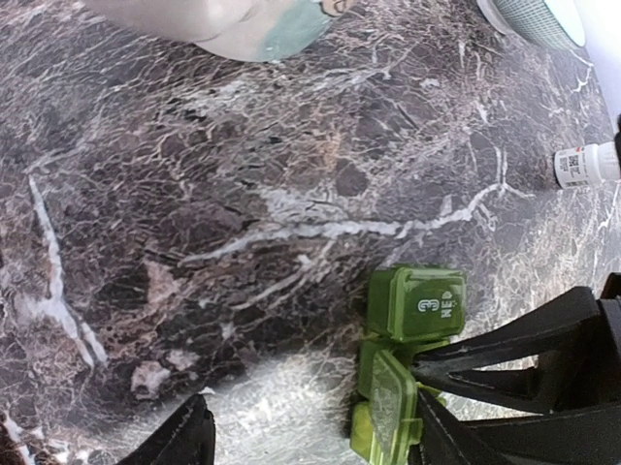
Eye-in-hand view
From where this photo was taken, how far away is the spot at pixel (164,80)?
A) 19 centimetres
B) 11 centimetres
B)

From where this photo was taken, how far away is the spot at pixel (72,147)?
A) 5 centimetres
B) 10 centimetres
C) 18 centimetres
B)

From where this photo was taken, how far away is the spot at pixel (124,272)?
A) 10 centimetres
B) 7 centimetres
A)

